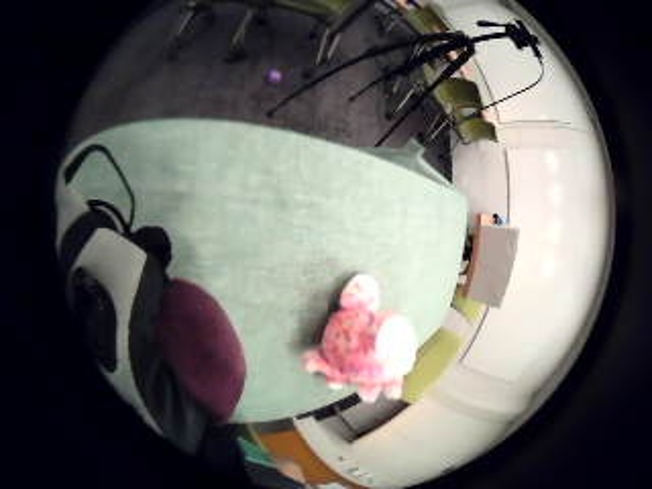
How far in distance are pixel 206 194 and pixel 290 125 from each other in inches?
36.79

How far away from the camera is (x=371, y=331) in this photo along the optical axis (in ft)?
0.37

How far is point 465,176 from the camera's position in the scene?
5.744 ft

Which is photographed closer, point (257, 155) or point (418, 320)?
point (257, 155)

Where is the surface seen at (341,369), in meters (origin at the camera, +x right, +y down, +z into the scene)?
(0.010, 0.127, 0.114)

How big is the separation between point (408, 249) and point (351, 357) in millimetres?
172

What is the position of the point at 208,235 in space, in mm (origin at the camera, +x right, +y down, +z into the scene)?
(-92, 0, 96)

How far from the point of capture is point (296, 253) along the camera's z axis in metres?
0.13

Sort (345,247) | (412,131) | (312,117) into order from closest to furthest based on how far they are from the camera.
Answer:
(345,247) < (312,117) < (412,131)

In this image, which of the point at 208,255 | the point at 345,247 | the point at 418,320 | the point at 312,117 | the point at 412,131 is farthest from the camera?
the point at 412,131

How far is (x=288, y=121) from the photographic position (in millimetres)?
758

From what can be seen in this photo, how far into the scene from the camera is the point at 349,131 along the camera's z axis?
0.96m

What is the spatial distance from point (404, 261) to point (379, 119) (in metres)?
1.39

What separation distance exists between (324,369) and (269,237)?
144 millimetres

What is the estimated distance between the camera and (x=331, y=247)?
151 mm

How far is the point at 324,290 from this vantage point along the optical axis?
0.16 meters

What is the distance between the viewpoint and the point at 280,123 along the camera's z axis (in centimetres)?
74.0

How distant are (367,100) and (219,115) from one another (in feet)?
3.66

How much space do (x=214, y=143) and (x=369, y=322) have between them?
0.19 m

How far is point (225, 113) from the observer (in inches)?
22.40

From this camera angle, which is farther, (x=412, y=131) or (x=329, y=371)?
(x=412, y=131)

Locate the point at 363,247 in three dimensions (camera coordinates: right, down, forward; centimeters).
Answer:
(3.7, 1.4, 17.2)

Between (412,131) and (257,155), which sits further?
(412,131)
